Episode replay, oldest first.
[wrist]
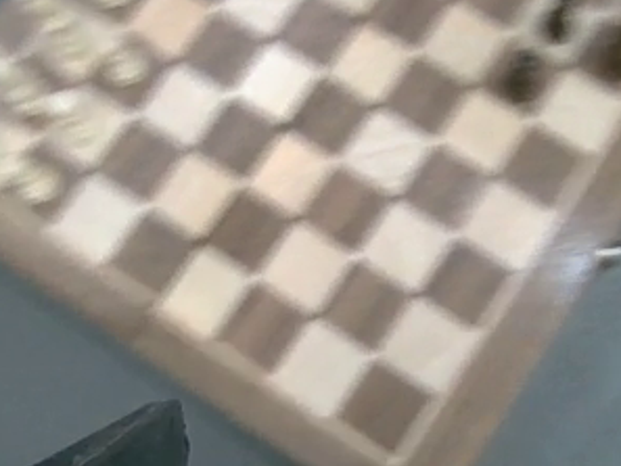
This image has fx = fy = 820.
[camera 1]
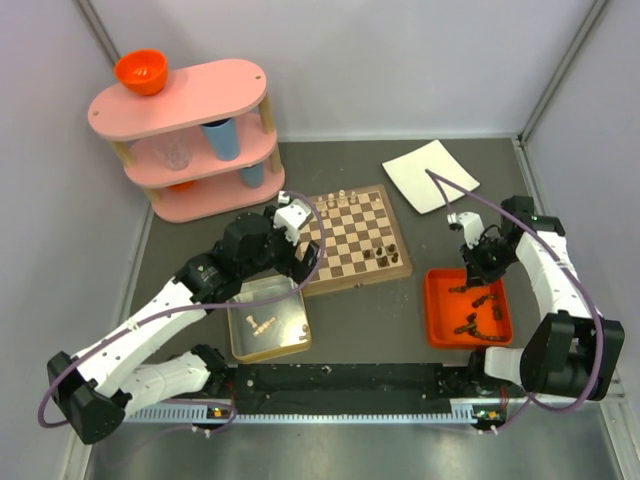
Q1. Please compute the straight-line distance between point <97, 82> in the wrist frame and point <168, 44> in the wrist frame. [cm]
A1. 3.5

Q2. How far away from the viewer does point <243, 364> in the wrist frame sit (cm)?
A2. 33.5

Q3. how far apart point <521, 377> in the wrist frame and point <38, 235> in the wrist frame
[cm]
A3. 21.2

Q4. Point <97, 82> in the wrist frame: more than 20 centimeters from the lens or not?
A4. yes

